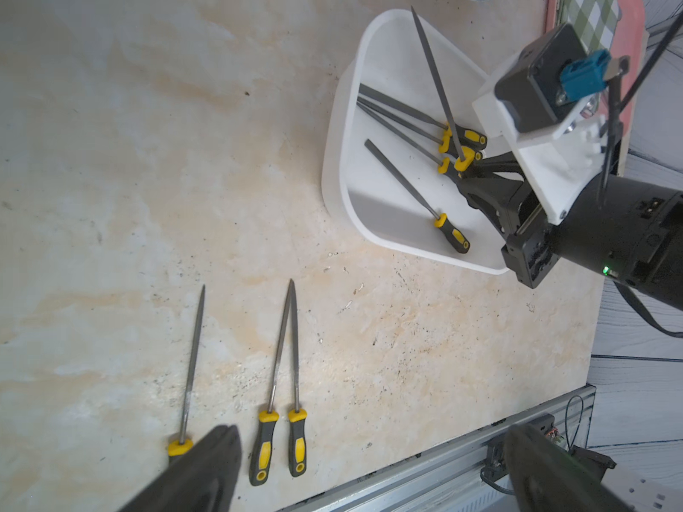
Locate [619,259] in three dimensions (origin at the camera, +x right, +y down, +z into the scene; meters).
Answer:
(0.153, 0.002, 0.146)

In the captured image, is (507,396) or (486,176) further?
(507,396)

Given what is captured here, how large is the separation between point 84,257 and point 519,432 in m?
0.249

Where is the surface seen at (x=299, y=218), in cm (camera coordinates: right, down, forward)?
(-3.6, -3.0, 25.8)

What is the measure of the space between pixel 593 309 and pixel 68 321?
0.825m

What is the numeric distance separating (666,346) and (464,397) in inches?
21.56

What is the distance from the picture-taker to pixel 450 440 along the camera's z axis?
1.307 ft

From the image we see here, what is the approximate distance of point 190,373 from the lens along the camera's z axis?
0.226 metres

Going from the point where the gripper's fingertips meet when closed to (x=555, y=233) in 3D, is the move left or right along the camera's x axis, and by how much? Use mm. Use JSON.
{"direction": "right", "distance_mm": 132}

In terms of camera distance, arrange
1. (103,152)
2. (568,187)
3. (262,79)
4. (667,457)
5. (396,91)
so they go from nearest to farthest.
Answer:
(568,187) → (103,152) → (262,79) → (396,91) → (667,457)

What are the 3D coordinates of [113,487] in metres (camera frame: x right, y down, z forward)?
(-0.164, 0.157, 0.214)

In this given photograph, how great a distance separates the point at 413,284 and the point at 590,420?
25.52 inches

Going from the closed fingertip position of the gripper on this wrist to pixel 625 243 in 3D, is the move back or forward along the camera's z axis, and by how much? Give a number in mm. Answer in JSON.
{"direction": "forward", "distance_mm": 50}

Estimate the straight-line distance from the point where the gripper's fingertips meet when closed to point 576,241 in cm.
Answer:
16.7

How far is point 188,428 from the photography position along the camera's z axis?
23.3cm

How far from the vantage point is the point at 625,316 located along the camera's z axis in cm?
58.6

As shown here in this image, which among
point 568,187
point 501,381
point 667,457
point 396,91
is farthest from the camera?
point 667,457

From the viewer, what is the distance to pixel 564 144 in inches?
5.93

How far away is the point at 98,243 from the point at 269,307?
121 millimetres

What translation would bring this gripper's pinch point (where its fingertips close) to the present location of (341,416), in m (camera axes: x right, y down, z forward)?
(-0.006, 0.106, 0.207)

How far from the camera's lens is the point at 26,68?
0.583ft

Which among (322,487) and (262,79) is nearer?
(262,79)

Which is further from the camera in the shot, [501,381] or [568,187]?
[501,381]

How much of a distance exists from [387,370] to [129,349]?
0.786ft

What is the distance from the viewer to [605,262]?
153 mm

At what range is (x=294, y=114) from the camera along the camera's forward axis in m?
0.247

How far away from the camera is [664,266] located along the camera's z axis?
0.132 metres
